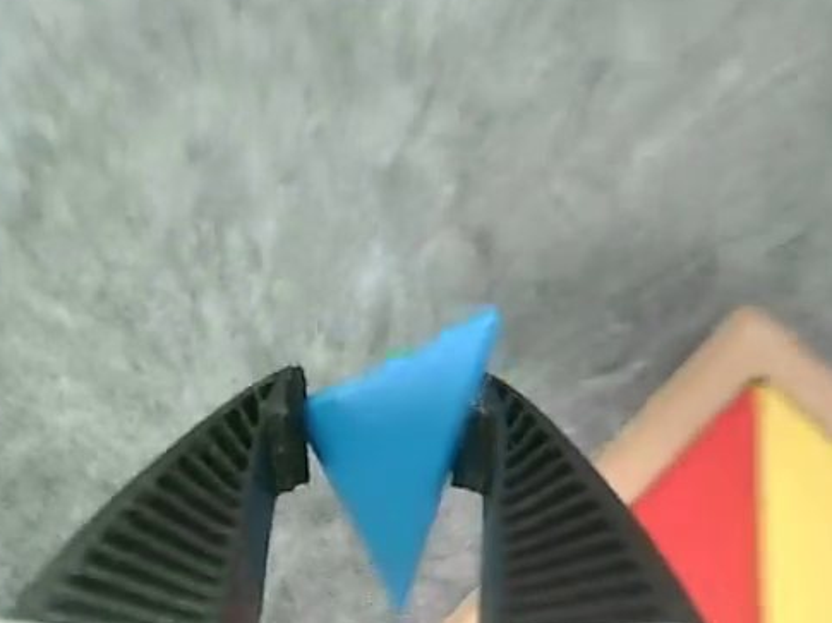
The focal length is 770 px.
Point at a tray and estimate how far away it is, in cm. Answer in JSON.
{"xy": [652, 433], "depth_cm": 16.8}
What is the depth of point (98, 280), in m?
0.185
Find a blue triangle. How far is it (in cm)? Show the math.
Pixel: (395, 450)
Opposite edges: (305, 412), (451, 462)
Apparent span = sqrt((451 - 305)**2 + (462 - 412)**2) = 154 px
Actual span ~ 2.4 cm
Distance = focal length * actual span / apparent span = 770 * 2.4 / 154 = 12.0 cm
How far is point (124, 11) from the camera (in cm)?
17.6
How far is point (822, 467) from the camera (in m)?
0.168
